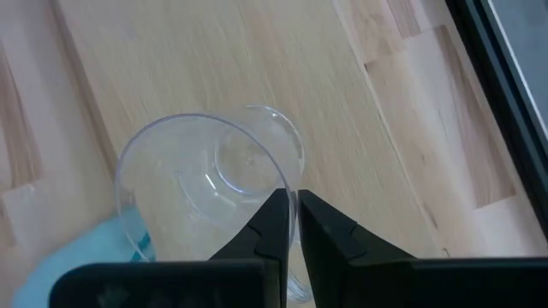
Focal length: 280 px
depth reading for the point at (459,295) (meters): 0.037
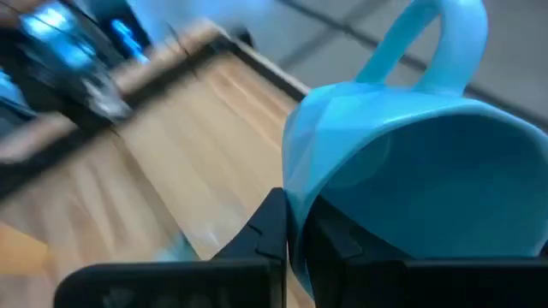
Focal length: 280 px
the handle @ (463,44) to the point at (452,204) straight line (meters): 0.067
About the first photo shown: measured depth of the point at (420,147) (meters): 0.254
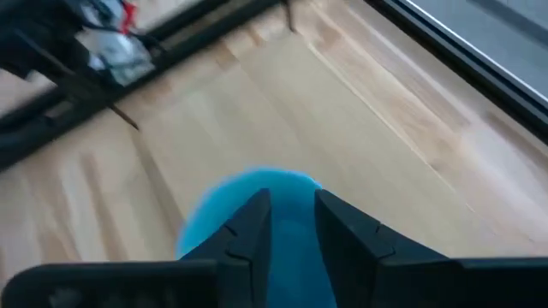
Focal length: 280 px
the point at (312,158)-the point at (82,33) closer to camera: point at (312,158)
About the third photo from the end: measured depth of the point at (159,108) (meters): 0.210
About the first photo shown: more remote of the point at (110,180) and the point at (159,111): point at (110,180)
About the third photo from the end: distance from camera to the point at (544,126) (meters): 0.257
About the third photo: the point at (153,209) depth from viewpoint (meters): 0.303
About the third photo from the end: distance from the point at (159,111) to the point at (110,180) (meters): 0.092
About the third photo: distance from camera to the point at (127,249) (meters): 0.290
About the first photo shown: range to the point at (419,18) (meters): 0.261
